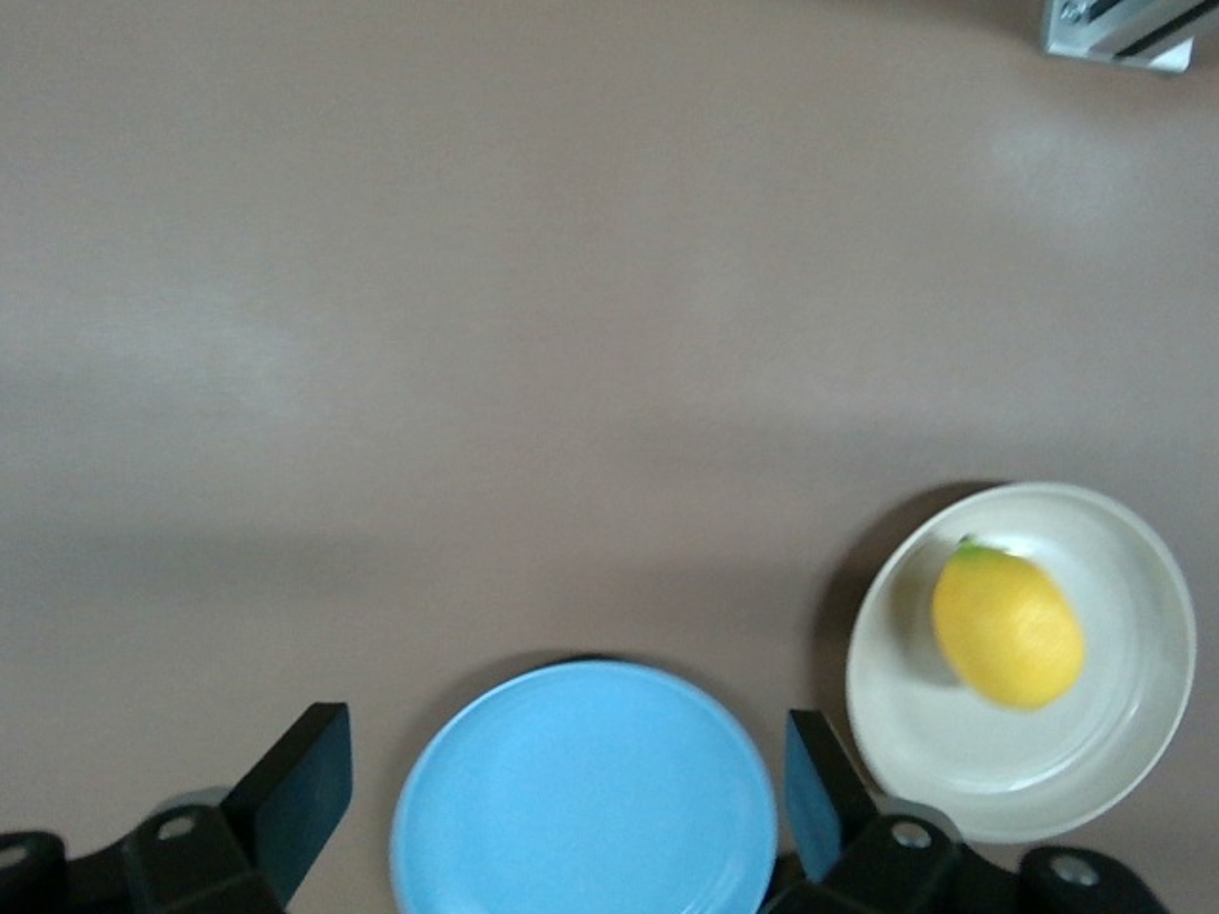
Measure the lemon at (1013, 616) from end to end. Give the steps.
Physical size ≈ 6.7 cm
Edge pixels: (977, 690), (1038, 567)
Apparent size = √((1038 − 977)² + (690 − 567)²) = 137 px
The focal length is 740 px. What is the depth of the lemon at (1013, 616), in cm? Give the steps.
Depth = focal length × physical size ÷ apparent size = 740 × 6.7 ÷ 137 = 36.2 cm
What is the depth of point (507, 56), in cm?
37.0
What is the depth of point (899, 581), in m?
0.39
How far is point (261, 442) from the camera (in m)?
0.38
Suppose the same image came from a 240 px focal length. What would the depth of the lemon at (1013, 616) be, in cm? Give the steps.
Depth = focal length × physical size ÷ apparent size = 240 × 6.7 ÷ 137 = 11.7 cm
